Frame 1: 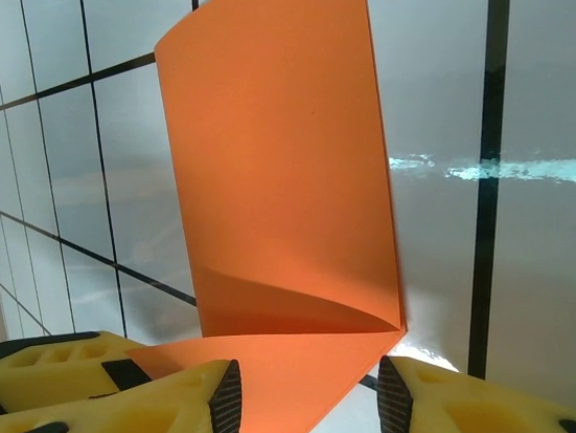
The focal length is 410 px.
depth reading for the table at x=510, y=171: 7.9 cm
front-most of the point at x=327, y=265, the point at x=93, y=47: The point at x=327, y=265
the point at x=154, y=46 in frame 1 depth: 16.6 cm
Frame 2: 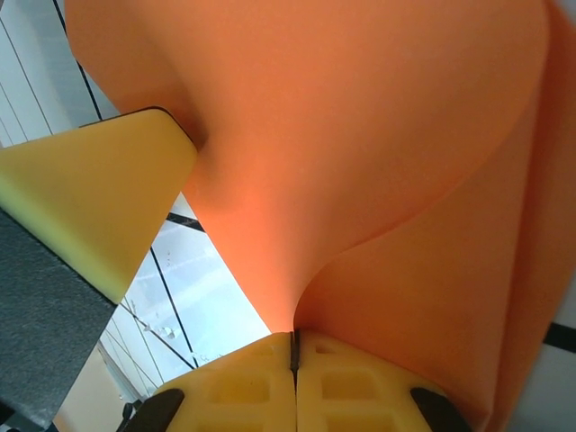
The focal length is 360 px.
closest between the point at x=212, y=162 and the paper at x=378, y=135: The paper at x=378, y=135
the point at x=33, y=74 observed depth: 18.9 cm
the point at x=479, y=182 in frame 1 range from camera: 8.3 cm
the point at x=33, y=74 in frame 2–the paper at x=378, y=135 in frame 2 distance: 21.2 cm
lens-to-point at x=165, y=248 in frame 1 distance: 18.7 cm
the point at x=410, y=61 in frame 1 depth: 9.0 cm
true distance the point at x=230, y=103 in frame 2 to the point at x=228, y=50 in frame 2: 1.1 cm
